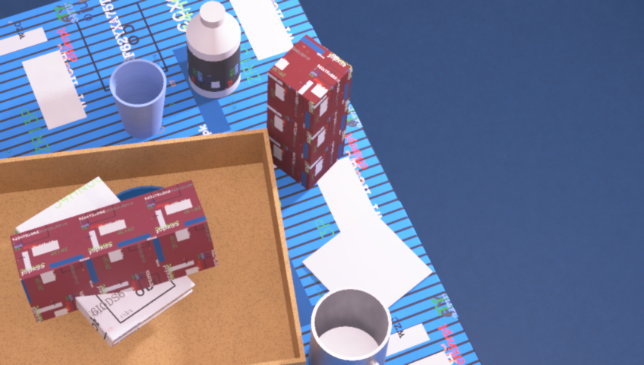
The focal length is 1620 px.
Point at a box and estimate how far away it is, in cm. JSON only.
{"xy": [307, 110], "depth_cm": 180.5}
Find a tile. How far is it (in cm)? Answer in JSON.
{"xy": [368, 261], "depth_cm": 191.0}
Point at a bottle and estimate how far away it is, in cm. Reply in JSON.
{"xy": [213, 52], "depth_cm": 192.8}
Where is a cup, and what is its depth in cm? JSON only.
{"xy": [139, 90], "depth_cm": 197.4}
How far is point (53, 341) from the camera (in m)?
1.844
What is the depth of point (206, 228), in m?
1.791
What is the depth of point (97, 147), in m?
1.887
